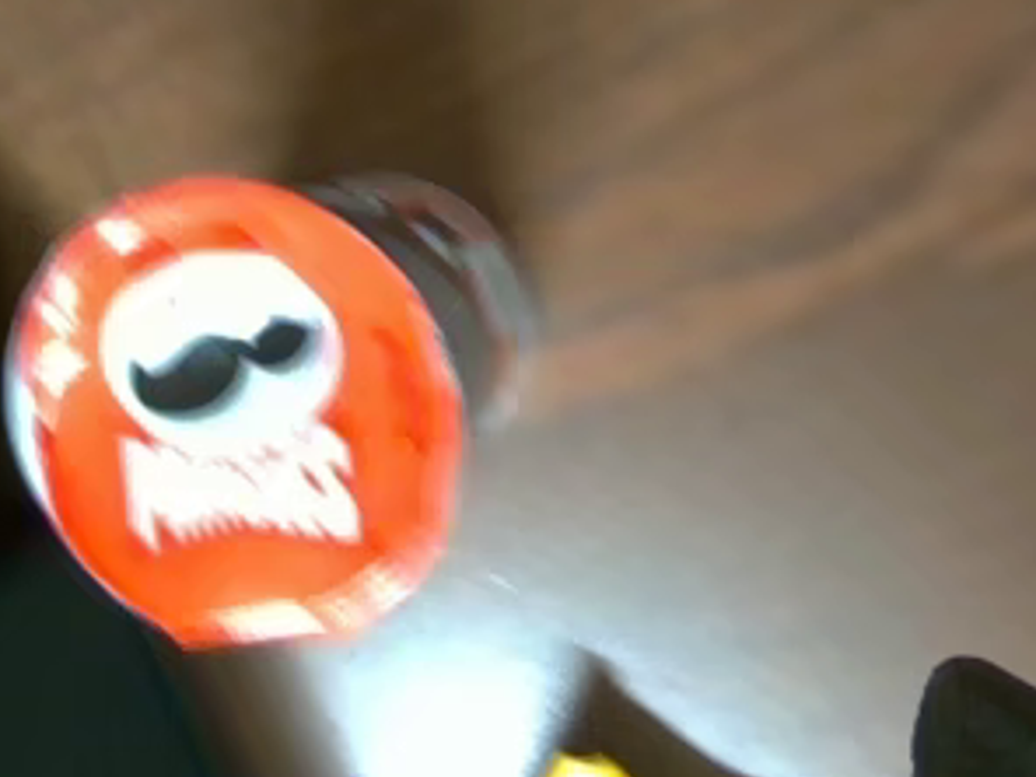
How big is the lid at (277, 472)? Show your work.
Actual size ≈ 7.1 cm
Edges: (105, 214), (373, 616)
Size in pixels = sqrt((373 - 105)^2 + (616 - 214)^2) = 483 px
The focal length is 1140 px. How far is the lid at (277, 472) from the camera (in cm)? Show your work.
Depth = focal length * actual size / size in pixels = 1140 * 7.1 / 483 = 16.8 cm
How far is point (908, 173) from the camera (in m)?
0.235
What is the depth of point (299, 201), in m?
0.160
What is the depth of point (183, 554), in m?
0.174
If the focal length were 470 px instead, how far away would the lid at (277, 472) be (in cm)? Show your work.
Depth = focal length * actual size / size in pixels = 470 * 7.1 / 483 = 6.9 cm
